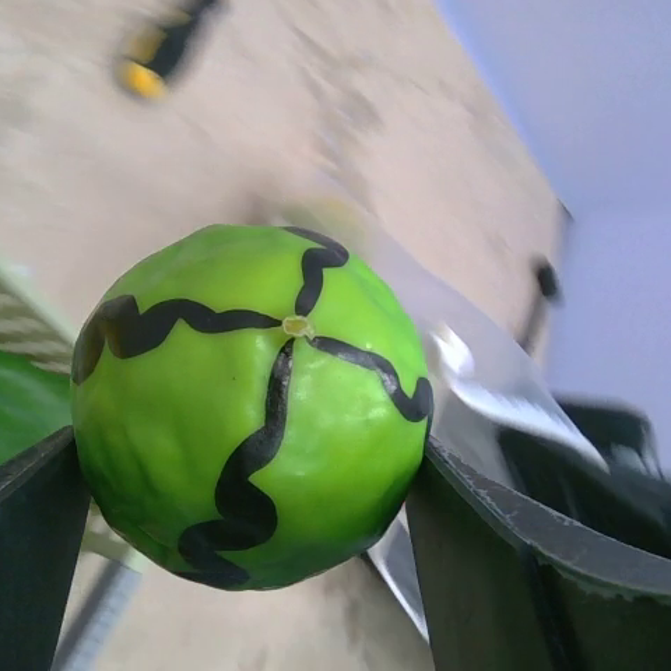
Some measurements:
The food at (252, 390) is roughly 67 mm across.
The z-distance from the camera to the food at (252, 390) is 97 mm.
